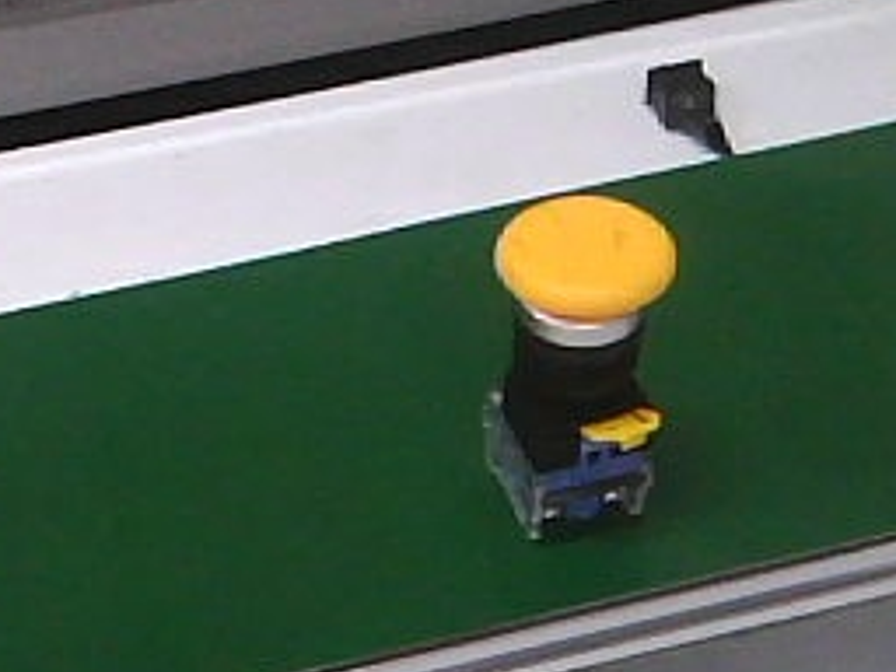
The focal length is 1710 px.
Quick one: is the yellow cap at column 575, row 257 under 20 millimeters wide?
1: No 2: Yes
1
